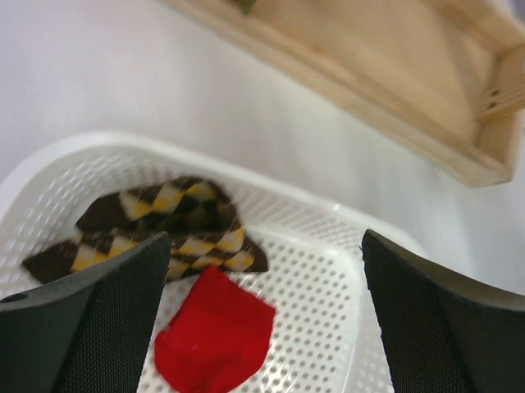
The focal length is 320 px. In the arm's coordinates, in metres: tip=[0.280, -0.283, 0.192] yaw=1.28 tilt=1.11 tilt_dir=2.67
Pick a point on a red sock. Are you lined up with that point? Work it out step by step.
Red sock: pixel (212, 347)
Spot straight below the gripper: (216, 248)
Error right in the picture ≈ 0.002 m
Error up in the picture ≈ -0.079 m
Picture right, in the arm's axes = (cos(yaw), sin(yaw)) = (cos(1.28), sin(1.28)) = (0.287, 0.958)
Picture up, in the arm's axes = (-sin(yaw), cos(yaw)) = (-0.958, 0.287)
Move = error right * picture right + error up * picture up = 0.002 * (0.287, 0.958) + (-0.079) * (-0.958, 0.287) = (0.076, -0.021) m
New position = tip + move = (0.280, -0.283) + (0.076, -0.021) = (0.356, -0.304) m
Distance to move = sqrt(0.076^2 + (-0.021)^2) = 0.079 m
Lined up (within 0.02 m)? 0.079 >= 0.02, so no
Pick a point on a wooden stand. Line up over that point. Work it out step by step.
Wooden stand: pixel (429, 70)
Spot straight below the gripper: (216, 248)
Error right in the picture ≈ 0.296 m
Error up in the picture ≈ 0.247 m
Picture right, in the arm's axes = (cos(yaw), sin(yaw)) = (cos(1.28), sin(1.28)) = (0.287, 0.958)
Picture up, in the arm's axes = (-sin(yaw), cos(yaw)) = (-0.958, 0.287)
Move = error right * picture right + error up * picture up = 0.296 * (0.287, 0.958) + 0.247 * (-0.958, 0.287) = (-0.152, 0.354) m
New position = tip + move = (0.280, -0.283) + (-0.152, 0.354) = (0.128, 0.071) m
Distance to move = sqrt((-0.152)^2 + 0.354^2) = 0.385 m
Lined up before the move (within 0.02 m)? 0.385 >= 0.02, so no
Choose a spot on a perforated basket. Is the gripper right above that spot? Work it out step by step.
Perforated basket: pixel (326, 348)
Spot straight below the gripper: (216, 248)
Error right in the picture ≈ 0.130 m
Error up in the picture ≈ -0.100 m
Picture right, in the arm's axes = (cos(yaw), sin(yaw)) = (cos(1.28), sin(1.28)) = (0.287, 0.958)
Picture up, in the arm's axes = (-sin(yaw), cos(yaw)) = (-0.958, 0.287)
Move = error right * picture right + error up * picture up = 0.130 * (0.287, 0.958) + (-0.100) * (-0.958, 0.287) = (0.133, 0.096) m
New position = tip + move = (0.280, -0.283) + (0.133, 0.096) = (0.413, -0.187) m
Distance to move = sqrt(0.133^2 + 0.096^2) = 0.164 m
Lined up (within 0.02 m)? 0.164 >= 0.02, so no
